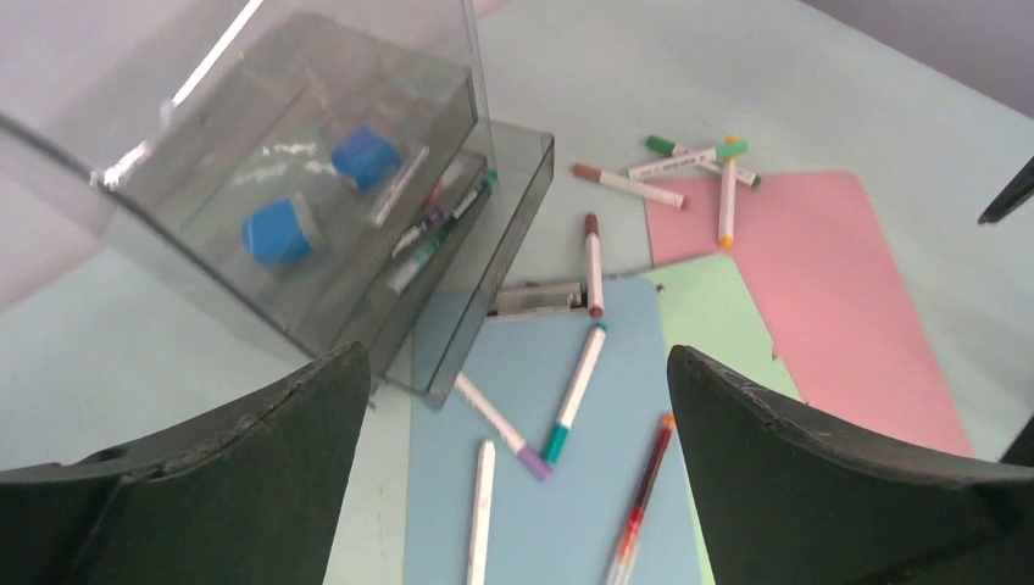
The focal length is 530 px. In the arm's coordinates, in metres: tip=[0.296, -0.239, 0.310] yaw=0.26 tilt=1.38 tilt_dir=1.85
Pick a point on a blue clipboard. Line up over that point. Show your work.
Blue clipboard: pixel (549, 525)
Where the gripper would land: (543, 496)
Gap right in the image ≈ 0.004 m
Gap up in the image ≈ -0.021 m
Image right, in the arm's axes = (cos(yaw), sin(yaw)) = (cos(0.26), sin(0.26)) = (0.966, 0.257)
Image up, in the arm's axes = (-sin(yaw), cos(yaw)) = (-0.257, 0.966)
Move = gap right × image right + gap up × image up = 0.004 × (0.966, 0.257) + (-0.021) × (-0.257, 0.966) = (0.009, -0.019) m
New position = tip + move = (0.296, -0.239) + (0.009, -0.019) = (0.305, -0.258) m
Length of the move = √(0.009² + (-0.019)²) = 0.021 m
Lined up before moving (within 0.02 m)? 0.021 ≥ 0.02, so no
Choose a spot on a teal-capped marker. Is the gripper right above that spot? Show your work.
Teal-capped marker: pixel (576, 390)
Where the gripper would land: (543, 496)
Gap right in the image ≈ 0.029 m
Gap up in the image ≈ 0.080 m
Image right, in the arm's axes = (cos(yaw), sin(yaw)) = (cos(0.26), sin(0.26)) = (0.966, 0.257)
Image up, in the arm's axes = (-sin(yaw), cos(yaw)) = (-0.257, 0.966)
Move = gap right × image right + gap up × image up = 0.029 × (0.966, 0.257) + 0.080 × (-0.257, 0.966) = (0.007, 0.085) m
New position = tip + move = (0.296, -0.239) + (0.007, 0.085) = (0.303, -0.154) m
Length of the move = √(0.007² + 0.085²) = 0.085 m
Lined up (within 0.02 m)? 0.085 ≥ 0.02, so no
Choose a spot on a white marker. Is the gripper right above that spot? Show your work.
White marker: pixel (482, 513)
Where the gripper would land: (543, 496)
Gap right in the image ≈ -0.047 m
Gap up in the image ≈ -0.012 m
Image right, in the arm's axes = (cos(yaw), sin(yaw)) = (cos(0.26), sin(0.26)) = (0.966, 0.257)
Image up, in the arm's axes = (-sin(yaw), cos(yaw)) = (-0.257, 0.966)
Move = gap right × image right + gap up × image up = -0.047 × (0.966, 0.257) + (-0.012) × (-0.257, 0.966) = (-0.042, -0.024) m
New position = tip + move = (0.296, -0.239) + (-0.042, -0.024) = (0.254, -0.263) m
Length of the move = √((-0.042)² + (-0.024)²) = 0.048 m
Lined up (within 0.02 m)? 0.048 ≥ 0.02, so no
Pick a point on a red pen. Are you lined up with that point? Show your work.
Red pen: pixel (640, 505)
Where the gripper would land: (543, 496)
Gap right in the image ≈ 0.072 m
Gap up in the image ≈ -0.008 m
Image right, in the arm's axes = (cos(yaw), sin(yaw)) = (cos(0.26), sin(0.26)) = (0.966, 0.257)
Image up, in the arm's axes = (-sin(yaw), cos(yaw)) = (-0.257, 0.966)
Move = gap right × image right + gap up × image up = 0.072 × (0.966, 0.257) + (-0.008) × (-0.257, 0.966) = (0.072, 0.011) m
New position = tip + move = (0.296, -0.239) + (0.072, 0.011) = (0.368, -0.228) m
Length of the move = √(0.072² + 0.011²) = 0.073 m
Lined up (within 0.02 m)? 0.073 ≥ 0.02, so no
